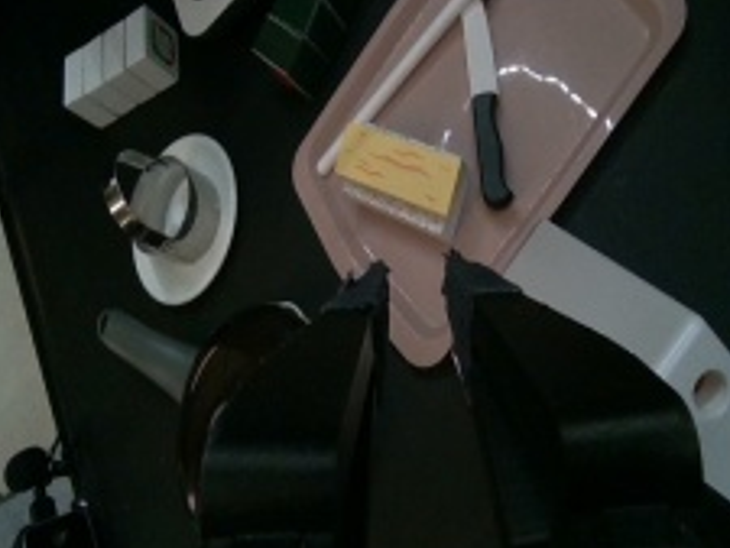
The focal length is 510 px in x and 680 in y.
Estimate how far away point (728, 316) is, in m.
0.25
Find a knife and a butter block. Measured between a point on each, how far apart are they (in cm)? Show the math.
Knife: pixel (481, 76), depth ~ 31.8 cm
Butter block: pixel (420, 186), depth ~ 29.6 cm
Difference across the image ~ 6.6 cm
Depth difference = 31.8 - 29.6 = 2.2 cm
Total distance = sqrt(difference across the image**2 + depth difference**2) = sqrt(6.6**2 + 2.2**2) = 7.0 cm
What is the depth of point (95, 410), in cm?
41.0
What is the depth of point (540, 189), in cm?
29.9
